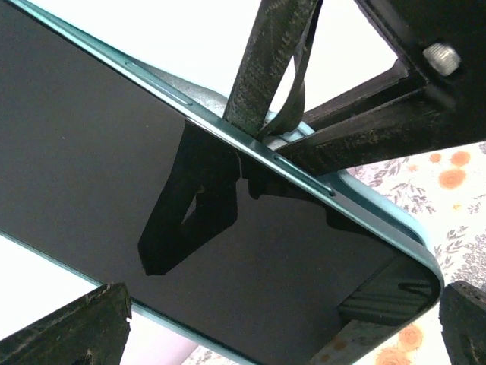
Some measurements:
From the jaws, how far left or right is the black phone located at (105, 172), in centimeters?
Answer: Left: 4.7cm
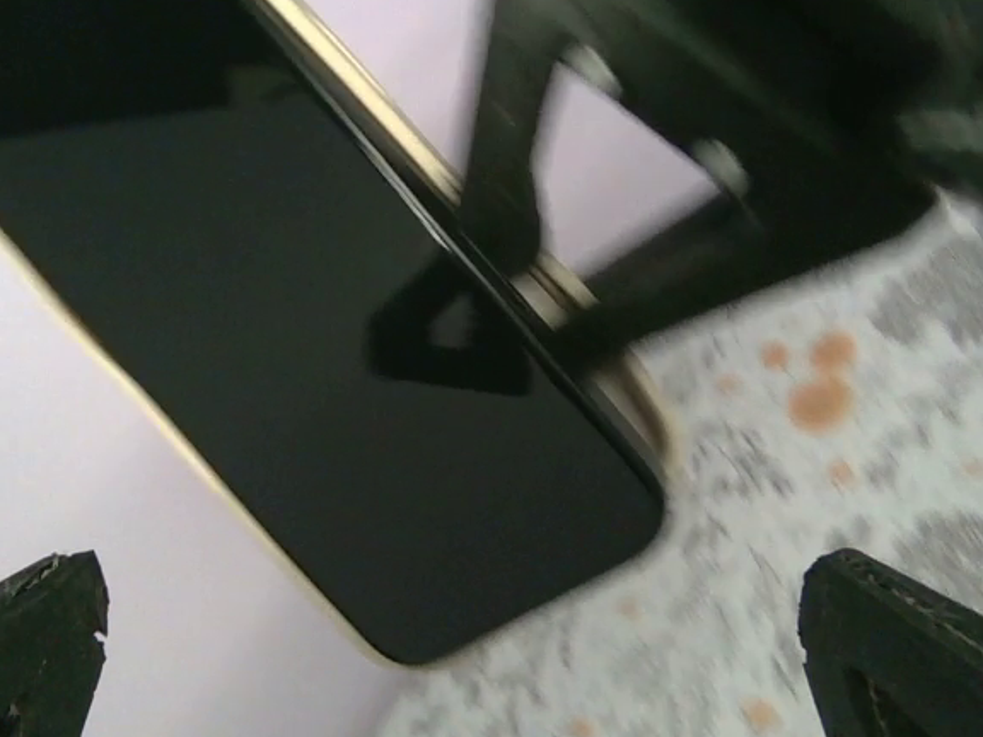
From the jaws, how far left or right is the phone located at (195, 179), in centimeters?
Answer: Left: 4.4cm
